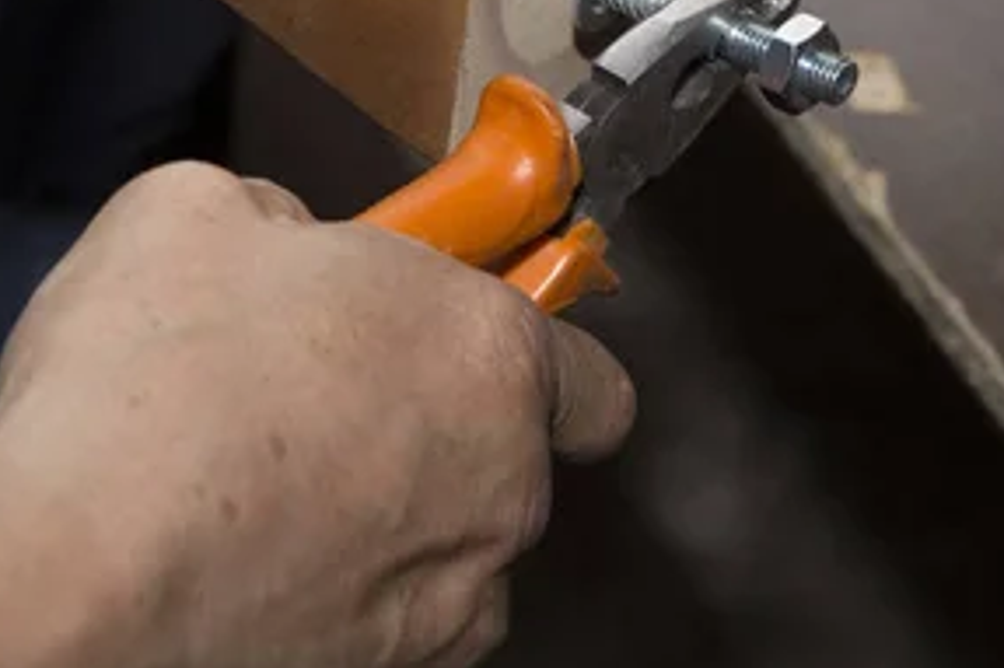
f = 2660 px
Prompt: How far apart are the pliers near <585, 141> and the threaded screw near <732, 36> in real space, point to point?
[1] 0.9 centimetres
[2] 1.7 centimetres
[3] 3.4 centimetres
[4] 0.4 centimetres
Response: [3] 3.4 centimetres

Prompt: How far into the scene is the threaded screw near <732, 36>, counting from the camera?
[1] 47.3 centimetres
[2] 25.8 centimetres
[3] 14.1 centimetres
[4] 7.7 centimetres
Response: [1] 47.3 centimetres

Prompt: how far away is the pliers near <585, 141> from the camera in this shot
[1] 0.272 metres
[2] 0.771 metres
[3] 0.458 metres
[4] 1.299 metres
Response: [3] 0.458 metres

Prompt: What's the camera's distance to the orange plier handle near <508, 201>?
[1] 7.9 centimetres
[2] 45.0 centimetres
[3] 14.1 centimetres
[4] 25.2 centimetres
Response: [2] 45.0 centimetres

